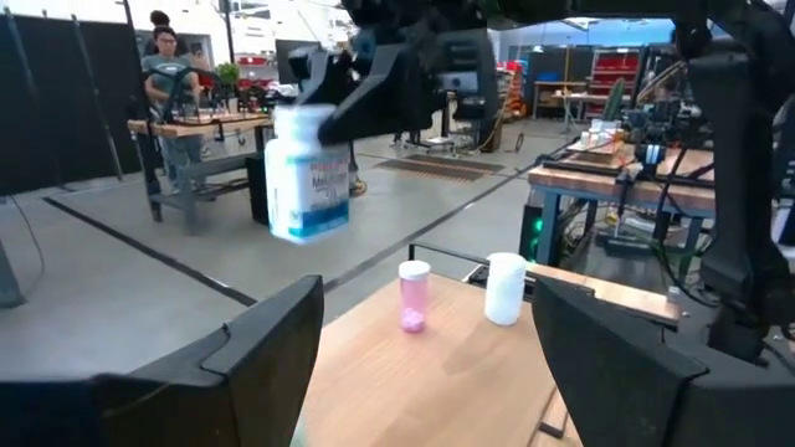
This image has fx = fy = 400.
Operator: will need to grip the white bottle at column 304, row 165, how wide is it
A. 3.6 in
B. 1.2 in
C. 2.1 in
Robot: C.
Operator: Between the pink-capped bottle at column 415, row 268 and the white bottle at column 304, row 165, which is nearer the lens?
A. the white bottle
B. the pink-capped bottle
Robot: A.
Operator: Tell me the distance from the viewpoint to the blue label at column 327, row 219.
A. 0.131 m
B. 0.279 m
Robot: B.
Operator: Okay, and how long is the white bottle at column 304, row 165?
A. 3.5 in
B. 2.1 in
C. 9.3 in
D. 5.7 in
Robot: A.
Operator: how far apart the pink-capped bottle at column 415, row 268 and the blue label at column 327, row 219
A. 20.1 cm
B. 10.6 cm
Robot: B.
